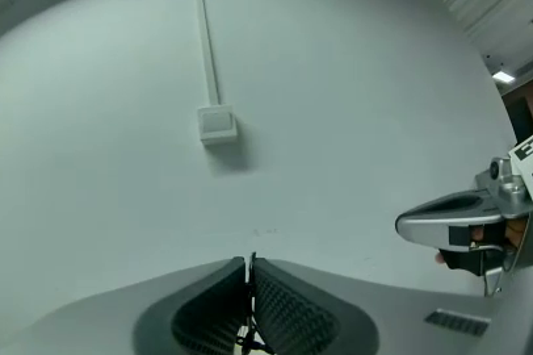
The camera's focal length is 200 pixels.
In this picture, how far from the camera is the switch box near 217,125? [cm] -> 44.1
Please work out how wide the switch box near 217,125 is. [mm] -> 87
